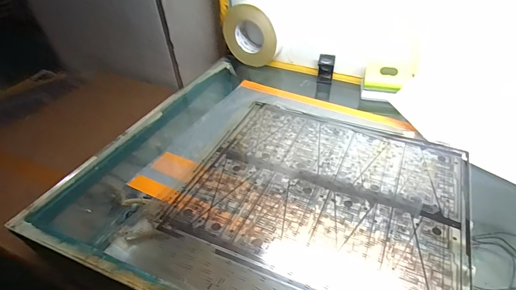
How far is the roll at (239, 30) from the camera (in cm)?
72.9
